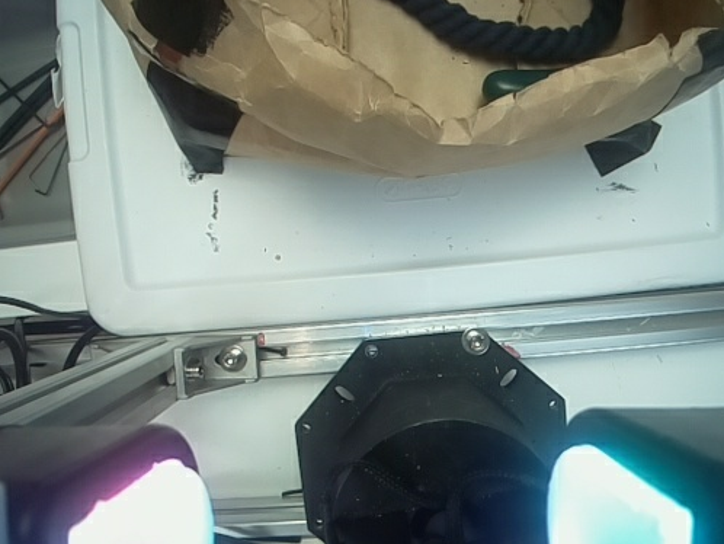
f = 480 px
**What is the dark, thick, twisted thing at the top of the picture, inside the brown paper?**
It is a piece of dark rope.

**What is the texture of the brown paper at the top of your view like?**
Crumpled and creased

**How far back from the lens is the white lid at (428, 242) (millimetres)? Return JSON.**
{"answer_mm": 293}

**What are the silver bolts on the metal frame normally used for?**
Fastening parts together

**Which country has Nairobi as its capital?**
Kenya

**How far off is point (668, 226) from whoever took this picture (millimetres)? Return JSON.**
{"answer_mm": 289}

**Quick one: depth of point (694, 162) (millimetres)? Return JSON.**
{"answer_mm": 288}

